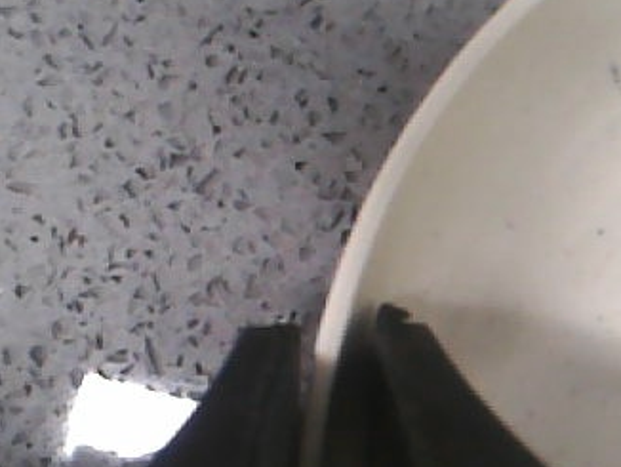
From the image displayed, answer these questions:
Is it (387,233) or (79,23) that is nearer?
(387,233)

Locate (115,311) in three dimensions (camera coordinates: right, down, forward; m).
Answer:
(-0.030, 0.012, 0.146)

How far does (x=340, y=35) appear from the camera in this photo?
0.145 metres

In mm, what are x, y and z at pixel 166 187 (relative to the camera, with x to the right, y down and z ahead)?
(-23, -7, 147)

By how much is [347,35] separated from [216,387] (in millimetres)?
65

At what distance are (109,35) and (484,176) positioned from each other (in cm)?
6.4

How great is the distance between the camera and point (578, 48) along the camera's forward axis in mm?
129

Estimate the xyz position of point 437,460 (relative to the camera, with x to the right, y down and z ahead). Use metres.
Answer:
(0.012, 0.020, 0.086)

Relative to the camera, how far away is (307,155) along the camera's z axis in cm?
14.5

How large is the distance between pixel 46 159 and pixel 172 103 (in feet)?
0.072

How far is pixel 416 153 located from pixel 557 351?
0.121 ft

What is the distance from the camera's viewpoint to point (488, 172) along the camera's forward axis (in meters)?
0.133

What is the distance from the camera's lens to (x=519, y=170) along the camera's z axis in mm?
134

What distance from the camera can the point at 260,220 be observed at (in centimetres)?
14.5

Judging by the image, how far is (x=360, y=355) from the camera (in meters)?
0.127

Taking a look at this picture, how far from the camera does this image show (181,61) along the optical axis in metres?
0.148

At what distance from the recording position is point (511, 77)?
12.8 centimetres
